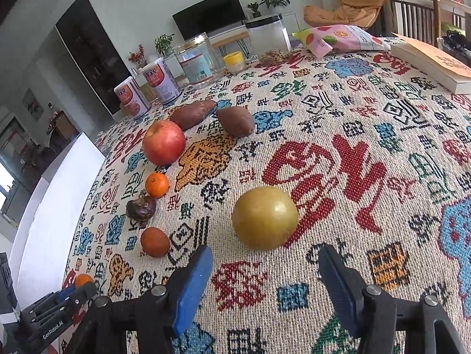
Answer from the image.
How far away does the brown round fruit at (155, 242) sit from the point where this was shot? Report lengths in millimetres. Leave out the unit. 175
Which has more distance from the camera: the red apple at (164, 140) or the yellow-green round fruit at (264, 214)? red apple
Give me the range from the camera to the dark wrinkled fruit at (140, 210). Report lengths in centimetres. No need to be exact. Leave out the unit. 21
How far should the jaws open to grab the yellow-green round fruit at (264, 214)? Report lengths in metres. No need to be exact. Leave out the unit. 0.05
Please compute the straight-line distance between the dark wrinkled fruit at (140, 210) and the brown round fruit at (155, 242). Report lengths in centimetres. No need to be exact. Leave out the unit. 6
